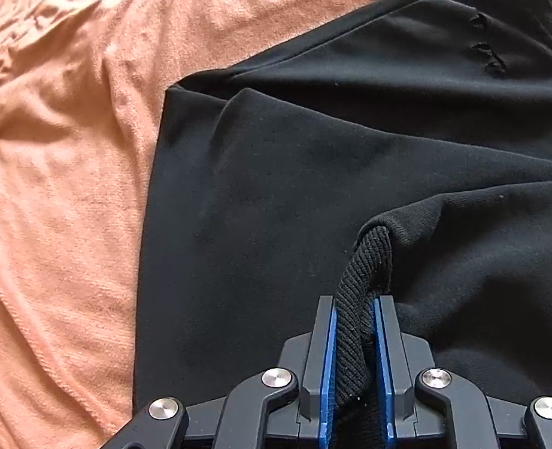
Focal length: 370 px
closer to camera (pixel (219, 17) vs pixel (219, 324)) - Pixel (219, 324)
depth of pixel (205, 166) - 19.0 centimetres
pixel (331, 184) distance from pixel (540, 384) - 13.2 centimetres
